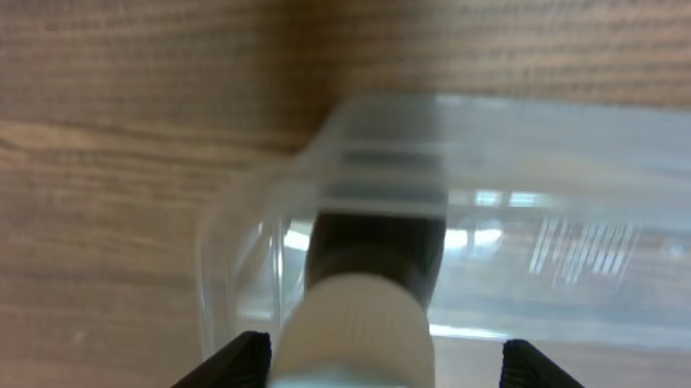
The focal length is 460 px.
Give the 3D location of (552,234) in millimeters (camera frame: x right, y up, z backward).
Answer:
(87, -17, -186)

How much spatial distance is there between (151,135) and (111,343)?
12.0 centimetres

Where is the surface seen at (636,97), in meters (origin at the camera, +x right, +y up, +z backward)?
(0.107, 0.035, -0.158)

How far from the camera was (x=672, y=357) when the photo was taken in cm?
21.0

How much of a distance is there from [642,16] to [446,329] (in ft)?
0.500

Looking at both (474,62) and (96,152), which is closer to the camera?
(474,62)

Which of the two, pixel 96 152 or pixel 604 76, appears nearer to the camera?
pixel 604 76

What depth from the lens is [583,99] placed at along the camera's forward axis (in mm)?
160

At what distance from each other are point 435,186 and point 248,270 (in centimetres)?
9.3

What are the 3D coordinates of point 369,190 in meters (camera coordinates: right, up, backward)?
(0.010, 0.001, -0.186)

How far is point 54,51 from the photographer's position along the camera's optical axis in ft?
0.571

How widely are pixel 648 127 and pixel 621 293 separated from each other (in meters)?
0.079

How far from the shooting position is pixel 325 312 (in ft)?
0.258

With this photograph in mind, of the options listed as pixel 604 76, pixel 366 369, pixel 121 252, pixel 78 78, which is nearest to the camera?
pixel 366 369

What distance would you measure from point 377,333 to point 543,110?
0.124m

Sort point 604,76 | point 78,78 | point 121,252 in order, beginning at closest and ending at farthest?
point 604,76
point 78,78
point 121,252

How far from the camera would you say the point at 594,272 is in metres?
0.193

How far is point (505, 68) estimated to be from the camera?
15.9cm

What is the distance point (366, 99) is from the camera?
170 millimetres

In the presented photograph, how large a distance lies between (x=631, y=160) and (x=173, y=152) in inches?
7.08

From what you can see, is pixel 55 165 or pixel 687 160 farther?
pixel 55 165

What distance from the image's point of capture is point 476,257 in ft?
0.641

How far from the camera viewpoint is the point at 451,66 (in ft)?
0.529
